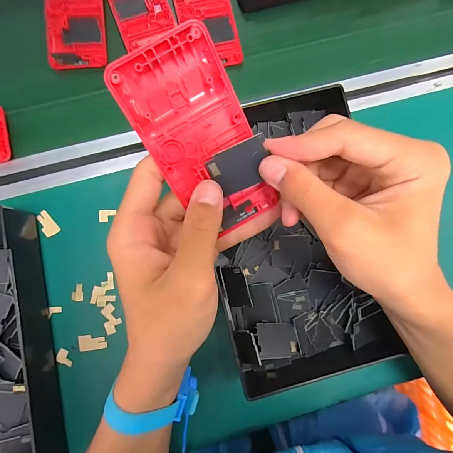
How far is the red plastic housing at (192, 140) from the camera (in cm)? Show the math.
Endpoints: (149, 43), (248, 221)
Physical size ~ 12.6 cm
Size in pixels = sqrt((248 - 149)**2 + (221 - 43)**2) = 204 px
Focal length ~ 300 px
Depth = focal length * physical size / size in pixels = 300 * 12.6 / 204 = 18.5 cm
